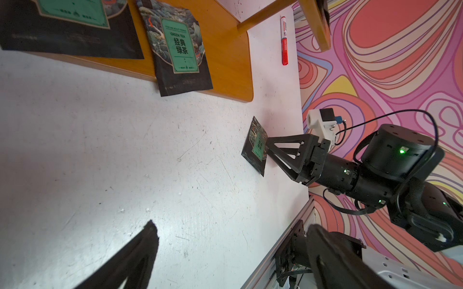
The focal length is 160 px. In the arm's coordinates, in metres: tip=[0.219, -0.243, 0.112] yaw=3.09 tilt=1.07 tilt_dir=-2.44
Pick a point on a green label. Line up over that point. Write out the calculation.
Green label: at (179, 41)
Going straight down, the gripper lands at: (148, 210)
Error right in the image ≈ 0.008 m
Error up in the image ≈ 0.166 m
Image right, in the arm's axes = (cos(yaw), sin(yaw)) = (cos(3.09), sin(3.09)) = (-0.999, 0.052)
Image up, in the arm's axes = (-sin(yaw), cos(yaw)) = (-0.052, -0.999)
Move = error right · image right + error up · image up = 0.008 · (-0.999, 0.052) + 0.166 · (-0.052, -0.999) = (-0.017, -0.165) m
New position = tip + move = (0.219, -0.243) + (-0.017, -0.165) = (0.202, -0.408) m
Distance to move = √((-0.017)² + (-0.165)²) = 0.166 m
Already lined up (within 0.02 m)? 0.166 ≥ 0.02, so no
